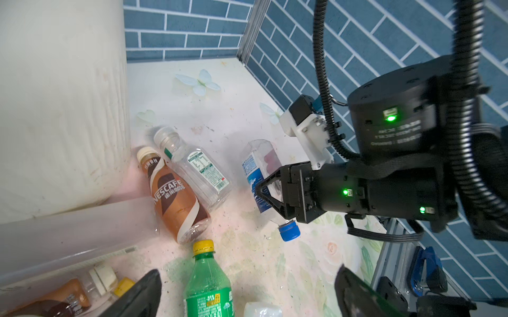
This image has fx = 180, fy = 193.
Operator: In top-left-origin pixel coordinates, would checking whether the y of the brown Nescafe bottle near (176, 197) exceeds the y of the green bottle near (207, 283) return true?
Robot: No
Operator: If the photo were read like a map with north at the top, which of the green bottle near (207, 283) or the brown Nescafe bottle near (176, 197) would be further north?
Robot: The brown Nescafe bottle
